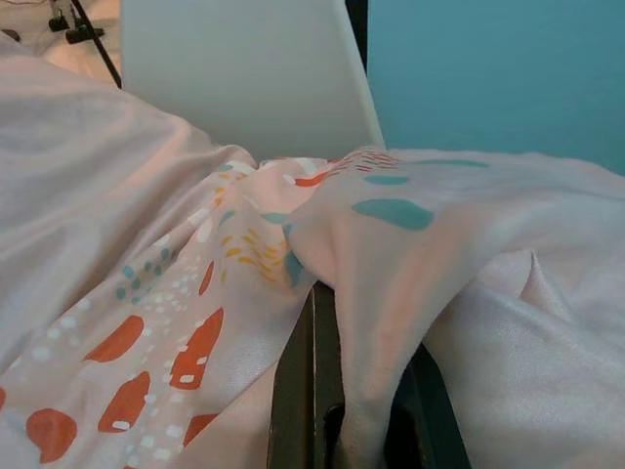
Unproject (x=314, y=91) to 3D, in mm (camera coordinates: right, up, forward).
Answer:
(6, 146, 421)

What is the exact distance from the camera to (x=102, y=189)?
272mm

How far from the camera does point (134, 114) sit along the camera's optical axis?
13.21 inches

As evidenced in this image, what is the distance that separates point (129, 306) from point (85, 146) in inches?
5.40

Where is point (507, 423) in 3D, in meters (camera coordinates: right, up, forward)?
(0.041, -0.040, 0.081)

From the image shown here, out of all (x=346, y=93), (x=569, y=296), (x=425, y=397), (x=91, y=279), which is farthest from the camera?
(x=346, y=93)

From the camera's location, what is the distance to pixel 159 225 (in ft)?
0.89

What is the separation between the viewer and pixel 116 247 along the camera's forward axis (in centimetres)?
24.7

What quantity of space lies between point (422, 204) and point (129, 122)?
11.64 inches

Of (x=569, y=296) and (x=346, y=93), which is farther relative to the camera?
(x=346, y=93)

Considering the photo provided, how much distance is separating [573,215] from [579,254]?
12 mm

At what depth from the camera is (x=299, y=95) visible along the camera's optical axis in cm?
42.5

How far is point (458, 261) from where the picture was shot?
3.15 inches

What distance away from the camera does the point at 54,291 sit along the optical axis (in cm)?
21.8

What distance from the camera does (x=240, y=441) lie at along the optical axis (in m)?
0.09

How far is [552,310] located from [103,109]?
336 millimetres

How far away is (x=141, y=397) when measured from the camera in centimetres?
16.4

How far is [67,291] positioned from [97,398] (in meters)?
0.07

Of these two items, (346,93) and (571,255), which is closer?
(571,255)

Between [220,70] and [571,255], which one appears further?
[220,70]

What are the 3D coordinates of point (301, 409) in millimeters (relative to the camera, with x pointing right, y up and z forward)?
(-1, -28, 63)

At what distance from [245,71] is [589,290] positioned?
0.39 meters

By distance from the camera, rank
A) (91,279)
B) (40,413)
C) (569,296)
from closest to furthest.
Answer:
(569,296)
(40,413)
(91,279)
